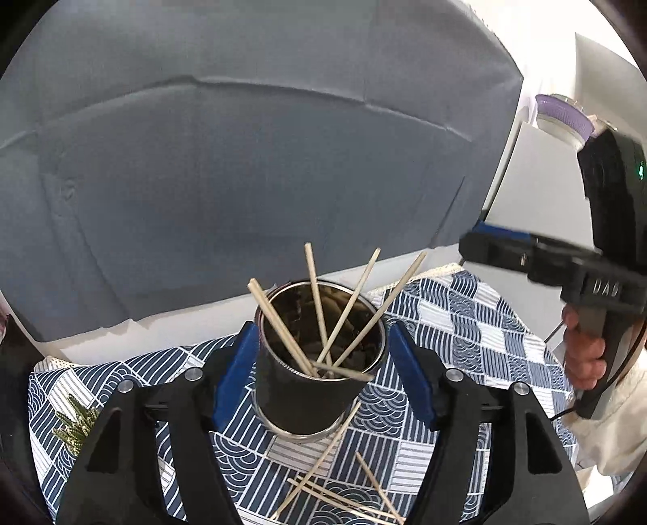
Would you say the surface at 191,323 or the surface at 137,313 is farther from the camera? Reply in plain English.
The surface at 191,323 is more distant.
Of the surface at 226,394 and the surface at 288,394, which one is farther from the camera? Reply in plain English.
My answer is the surface at 288,394.
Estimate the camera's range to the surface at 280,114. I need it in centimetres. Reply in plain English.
23.8 centimeters.
